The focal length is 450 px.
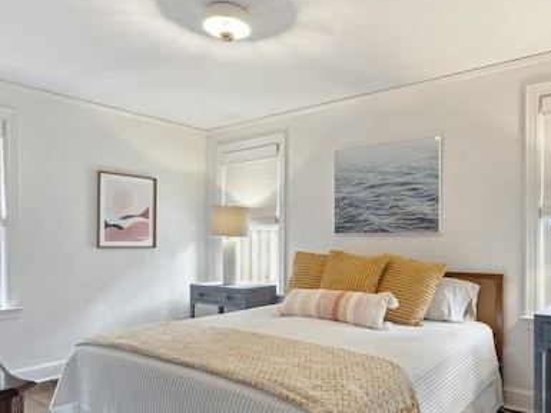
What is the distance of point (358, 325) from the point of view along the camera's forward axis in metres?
2.76

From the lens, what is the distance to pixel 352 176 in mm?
3938

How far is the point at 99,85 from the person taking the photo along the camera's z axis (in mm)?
3965

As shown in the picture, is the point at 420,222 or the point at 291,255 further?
the point at 291,255

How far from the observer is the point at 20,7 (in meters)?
2.73

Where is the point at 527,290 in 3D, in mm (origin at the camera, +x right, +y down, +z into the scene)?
(1725, 577, 2842)

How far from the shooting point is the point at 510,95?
305cm

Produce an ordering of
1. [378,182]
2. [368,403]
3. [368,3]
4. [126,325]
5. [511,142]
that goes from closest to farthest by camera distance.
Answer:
1. [368,403]
2. [368,3]
3. [511,142]
4. [378,182]
5. [126,325]

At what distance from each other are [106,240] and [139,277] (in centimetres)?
50

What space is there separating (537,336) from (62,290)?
12.5 feet

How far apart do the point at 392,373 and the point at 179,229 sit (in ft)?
11.8

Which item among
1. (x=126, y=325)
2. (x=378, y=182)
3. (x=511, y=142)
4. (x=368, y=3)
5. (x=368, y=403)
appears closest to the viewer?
(x=368, y=403)

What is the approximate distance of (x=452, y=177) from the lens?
3329mm

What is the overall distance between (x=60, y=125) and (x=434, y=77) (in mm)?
3181

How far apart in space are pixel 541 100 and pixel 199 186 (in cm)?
360

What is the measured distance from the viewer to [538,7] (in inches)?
91.5

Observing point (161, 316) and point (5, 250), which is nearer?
point (5, 250)

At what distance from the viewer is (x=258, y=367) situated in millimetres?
1885

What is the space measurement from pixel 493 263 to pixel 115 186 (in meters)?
3.46

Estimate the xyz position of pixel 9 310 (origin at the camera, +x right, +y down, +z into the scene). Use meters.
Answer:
(-2.06, 0.84, 3.86)

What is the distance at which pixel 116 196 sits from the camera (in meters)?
4.59

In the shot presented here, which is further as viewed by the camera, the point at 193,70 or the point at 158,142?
the point at 158,142

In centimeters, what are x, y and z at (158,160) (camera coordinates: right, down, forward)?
(-118, -46, 495)
